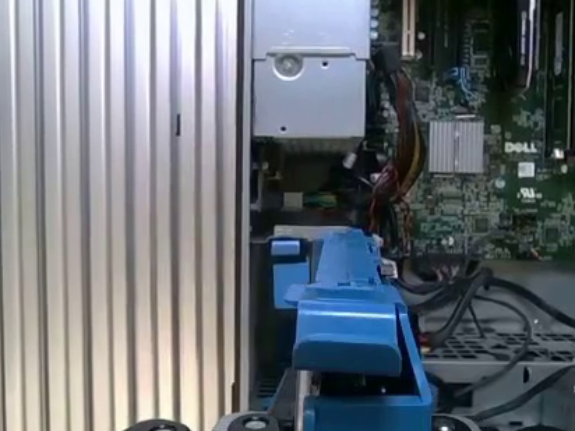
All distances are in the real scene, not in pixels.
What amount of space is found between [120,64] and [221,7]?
0.100m

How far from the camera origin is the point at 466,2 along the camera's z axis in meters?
0.445

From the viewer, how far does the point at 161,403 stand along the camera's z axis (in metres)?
0.485

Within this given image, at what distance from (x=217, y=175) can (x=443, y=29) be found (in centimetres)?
22.3

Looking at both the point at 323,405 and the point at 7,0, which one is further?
the point at 7,0

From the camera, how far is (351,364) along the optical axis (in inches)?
3.88

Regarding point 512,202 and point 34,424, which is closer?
point 512,202

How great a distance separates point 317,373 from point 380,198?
0.303 m

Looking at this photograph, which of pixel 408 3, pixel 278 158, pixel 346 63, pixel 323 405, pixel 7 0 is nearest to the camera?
pixel 323 405

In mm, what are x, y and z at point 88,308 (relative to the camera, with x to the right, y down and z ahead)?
(-175, 82, 488)

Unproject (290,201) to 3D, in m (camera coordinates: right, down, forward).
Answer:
(0.002, -0.009, 0.372)

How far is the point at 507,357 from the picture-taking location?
0.386 meters

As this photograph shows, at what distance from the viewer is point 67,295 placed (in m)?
0.488

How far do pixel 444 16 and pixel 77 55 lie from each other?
12.29 inches

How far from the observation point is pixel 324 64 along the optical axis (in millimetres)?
312

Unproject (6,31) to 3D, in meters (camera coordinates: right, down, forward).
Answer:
(-0.245, -0.160, 0.483)

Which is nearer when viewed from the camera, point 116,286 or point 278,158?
point 278,158

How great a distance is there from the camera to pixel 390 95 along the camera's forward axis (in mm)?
404

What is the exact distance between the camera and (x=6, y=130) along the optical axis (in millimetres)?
487

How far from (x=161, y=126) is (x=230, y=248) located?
12.3 cm

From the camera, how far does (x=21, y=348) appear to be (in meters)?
0.490

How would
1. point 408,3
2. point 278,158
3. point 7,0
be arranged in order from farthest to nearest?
point 7,0 → point 408,3 → point 278,158

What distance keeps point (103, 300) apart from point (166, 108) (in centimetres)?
17.8
